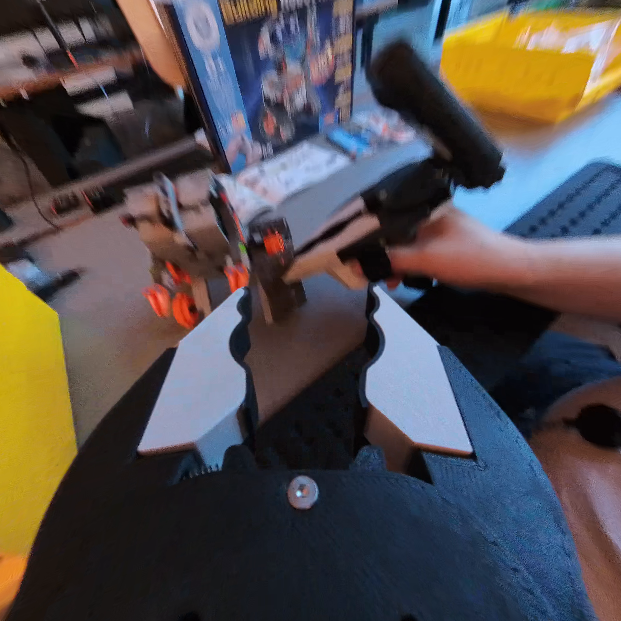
<question>What is the depth value of the surface at x=103, y=359?</question>
<answer>29.0 cm</answer>
<question>What's the 3D distance the surface at x=497, y=333 to the surface at x=133, y=16?</question>
<answer>63.8 cm</answer>
<question>From this vantage point, how far off is the surface at x=329, y=417?</question>
<answer>21.0 cm</answer>
<question>I'd like the distance from the camera to the surface at x=452, y=380.</question>
<answer>7.8 cm</answer>
<question>Work out how far the surface at x=497, y=333 is from the camera's viewpoint.</question>
<answer>23.6 cm</answer>
<question>How much distance separates the camera from the surface at x=133, y=16?</question>
<answer>38.0 cm</answer>
<question>For the log: distance between the surface at x=149, y=116 and the surface at x=329, y=417?</question>
<answer>397.0 cm</answer>
